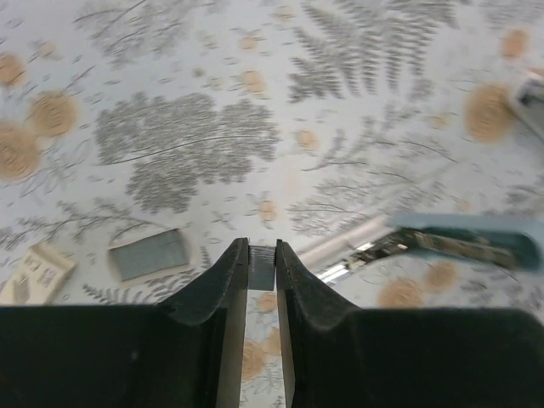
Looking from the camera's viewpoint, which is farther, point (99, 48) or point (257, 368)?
point (257, 368)

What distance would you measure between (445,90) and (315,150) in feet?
0.375

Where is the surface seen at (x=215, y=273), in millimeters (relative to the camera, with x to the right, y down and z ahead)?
(-15, 20, 101)

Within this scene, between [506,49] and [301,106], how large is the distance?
17.0 centimetres

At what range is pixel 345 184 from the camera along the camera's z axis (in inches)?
10.42

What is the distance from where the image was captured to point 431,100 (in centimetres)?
26.0

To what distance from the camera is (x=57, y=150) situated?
0.235m

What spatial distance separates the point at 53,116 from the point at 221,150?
11.9 centimetres

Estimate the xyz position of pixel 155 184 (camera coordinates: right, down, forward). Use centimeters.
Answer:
(-8.1, -1.7, 24.8)

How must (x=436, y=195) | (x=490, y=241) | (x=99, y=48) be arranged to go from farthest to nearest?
(x=436, y=195)
(x=99, y=48)
(x=490, y=241)

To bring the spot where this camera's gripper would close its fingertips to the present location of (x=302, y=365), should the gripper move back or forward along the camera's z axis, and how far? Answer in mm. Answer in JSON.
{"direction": "back", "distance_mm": 92}

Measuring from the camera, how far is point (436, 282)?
29.1 cm

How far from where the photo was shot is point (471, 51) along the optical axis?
257mm

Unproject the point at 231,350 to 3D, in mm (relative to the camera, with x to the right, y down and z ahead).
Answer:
(-7, 31, 73)

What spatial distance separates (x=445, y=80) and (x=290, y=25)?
5.08 inches

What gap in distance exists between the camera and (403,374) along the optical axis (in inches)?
1.18

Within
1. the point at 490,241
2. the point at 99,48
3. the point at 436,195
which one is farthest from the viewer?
the point at 436,195

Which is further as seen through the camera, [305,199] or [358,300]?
[358,300]

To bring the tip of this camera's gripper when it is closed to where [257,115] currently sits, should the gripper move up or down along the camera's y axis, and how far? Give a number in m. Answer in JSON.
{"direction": "up", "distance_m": 0.086}

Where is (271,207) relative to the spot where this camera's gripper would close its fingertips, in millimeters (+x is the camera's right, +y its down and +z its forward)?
(6, -17, 112)

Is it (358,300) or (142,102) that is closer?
(142,102)

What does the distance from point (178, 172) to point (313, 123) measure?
4.23 inches

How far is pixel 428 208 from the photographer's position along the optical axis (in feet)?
0.909

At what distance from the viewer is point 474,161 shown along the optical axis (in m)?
0.274

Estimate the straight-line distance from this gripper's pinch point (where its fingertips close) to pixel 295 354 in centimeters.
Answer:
9.1

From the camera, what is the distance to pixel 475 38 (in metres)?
0.255
